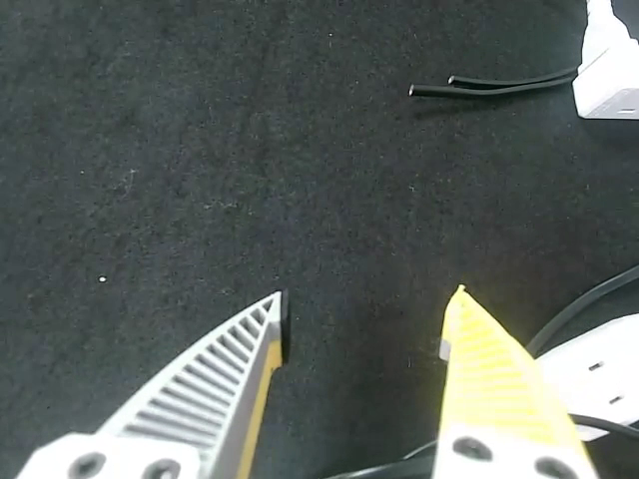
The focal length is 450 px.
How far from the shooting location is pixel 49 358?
17.1cm

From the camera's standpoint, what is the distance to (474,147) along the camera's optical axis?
209 mm

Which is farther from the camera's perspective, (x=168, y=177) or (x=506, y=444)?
(x=168, y=177)

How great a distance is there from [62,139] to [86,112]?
16 millimetres

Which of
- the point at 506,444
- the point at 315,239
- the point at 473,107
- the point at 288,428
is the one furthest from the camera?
the point at 473,107

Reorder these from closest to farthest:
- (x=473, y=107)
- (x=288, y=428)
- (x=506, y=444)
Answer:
(x=506, y=444)
(x=288, y=428)
(x=473, y=107)

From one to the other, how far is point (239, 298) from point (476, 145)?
0.127 meters

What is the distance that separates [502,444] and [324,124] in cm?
16.3

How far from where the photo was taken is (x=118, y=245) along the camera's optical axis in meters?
0.186

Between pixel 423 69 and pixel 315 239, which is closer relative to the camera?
pixel 315 239

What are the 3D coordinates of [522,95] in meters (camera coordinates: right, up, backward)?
(0.103, 0.067, -0.219)

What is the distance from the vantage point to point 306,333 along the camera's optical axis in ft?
0.579

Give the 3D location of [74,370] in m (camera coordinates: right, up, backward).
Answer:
(-0.087, -0.051, -0.170)

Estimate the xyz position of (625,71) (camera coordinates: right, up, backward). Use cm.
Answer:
(13.4, 6.9, -19.2)

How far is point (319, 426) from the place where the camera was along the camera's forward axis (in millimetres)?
166

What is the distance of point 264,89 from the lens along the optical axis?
0.707 ft

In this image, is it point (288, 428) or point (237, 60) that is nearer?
point (288, 428)

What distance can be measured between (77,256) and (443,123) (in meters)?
0.170

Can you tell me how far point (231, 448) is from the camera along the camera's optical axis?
0.273 ft

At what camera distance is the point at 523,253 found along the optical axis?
192mm

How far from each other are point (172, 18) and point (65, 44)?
2.07 inches

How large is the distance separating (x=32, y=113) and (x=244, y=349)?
17.1 cm

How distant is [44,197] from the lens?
0.192 metres
